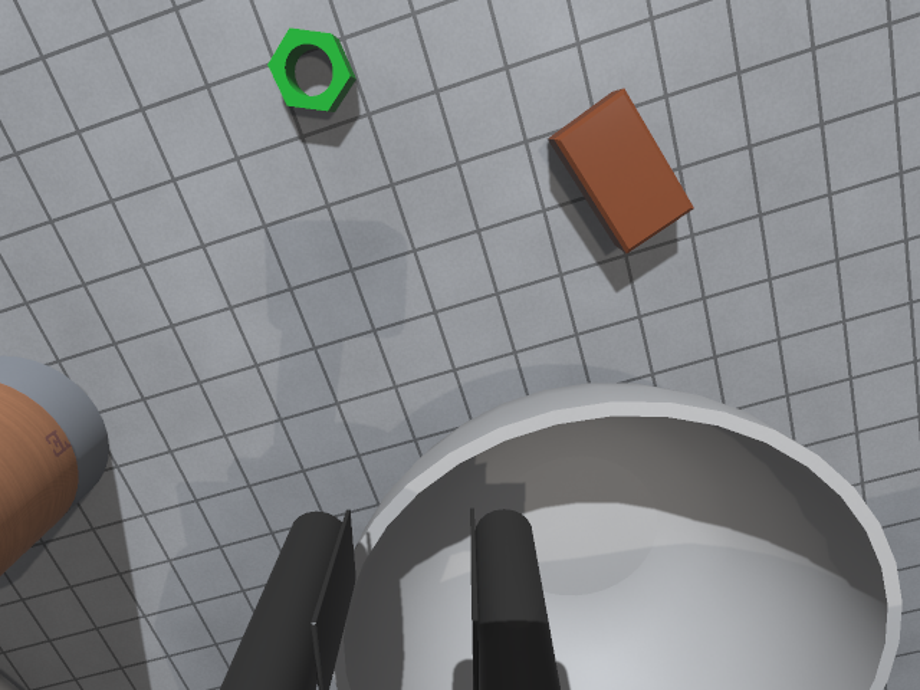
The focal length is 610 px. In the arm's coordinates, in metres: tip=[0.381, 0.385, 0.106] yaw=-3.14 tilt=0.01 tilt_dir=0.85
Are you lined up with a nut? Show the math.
Nut: pixel (288, 66)
Going straight down, the gripper lands at: (420, 476)
Offset right in the image ≈ -0.030 m
Offset up in the image ≈ 0.085 m
Image right, in the arm's axes = (cos(yaw), sin(yaw)) = (cos(-3.14), sin(-3.14)) = (-1.000, -0.002)
Image up, in the arm's axes = (-sin(yaw), cos(yaw)) = (0.002, -1.000)
Move = offset right × image right + offset up × image up = -0.030 × (-1.000, -0.002) + 0.085 × (0.002, -1.000) = (0.030, -0.085) m
Target = tip + move = (0.381, 0.385) + (0.030, -0.085) = (0.411, 0.300) m
Distance to move = √(0.030² + (-0.085)²) = 0.090 m
Lined up (within 0.02 m)? 0.090 ≥ 0.02, so no
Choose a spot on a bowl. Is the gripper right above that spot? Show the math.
Bowl: pixel (631, 551)
Going straight down, the gripper lands at: (420, 476)
Offset right in the image ≈ 0.059 m
Offset up in the image ≈ -0.048 m
Image right, in the arm's axes = (cos(yaw), sin(yaw)) = (cos(-3.14), sin(-3.14)) = (-1.000, -0.002)
Image up, in the arm's axes = (-sin(yaw), cos(yaw)) = (0.002, -1.000)
Move = offset right × image right + offset up × image up = 0.059 × (-1.000, -0.002) + (-0.048) × (0.002, -1.000) = (-0.059, 0.048) m
Target = tip + move = (0.381, 0.385) + (-0.059, 0.048) = (0.322, 0.433) m
Distance to move = √((-0.059)² + 0.048²) = 0.076 m
Lined up (within 0.02 m)? 0.076 ≥ 0.02, so no
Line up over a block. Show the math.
Block: pixel (621, 171)
Going straight down, the gripper lands at: (420, 476)
Offset right in the image ≈ 0.046 m
Offset up in the image ≈ 0.062 m
Image right, in the arm's axes = (cos(yaw), sin(yaw)) = (cos(-3.14), sin(-3.14)) = (-1.000, -0.002)
Image up, in the arm's axes = (-sin(yaw), cos(yaw)) = (0.002, -1.000)
Move = offset right × image right + offset up × image up = 0.046 × (-1.000, -0.002) + 0.062 × (0.002, -1.000) = (-0.046, -0.062) m
Target = tip + move = (0.381, 0.385) + (-0.046, -0.062) = (0.335, 0.323) m
Distance to move = √((-0.046)² + (-0.062)²) = 0.077 m
Already lined up (within 0.02 m)? 0.077 ≥ 0.02, so no
